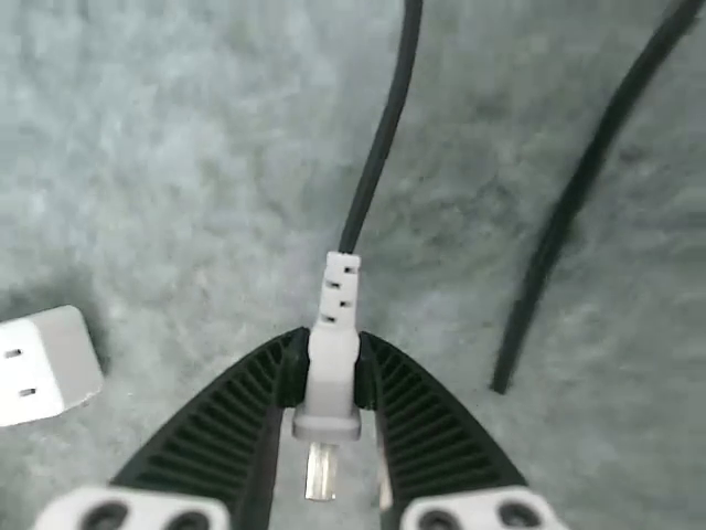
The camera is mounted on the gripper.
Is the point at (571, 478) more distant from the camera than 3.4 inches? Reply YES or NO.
YES.
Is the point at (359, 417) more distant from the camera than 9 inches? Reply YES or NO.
NO.
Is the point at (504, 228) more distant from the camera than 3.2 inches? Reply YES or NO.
YES.
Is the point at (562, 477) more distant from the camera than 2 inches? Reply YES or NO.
YES.
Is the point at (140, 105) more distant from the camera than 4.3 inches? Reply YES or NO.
YES.
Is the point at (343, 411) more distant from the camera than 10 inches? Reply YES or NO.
NO.
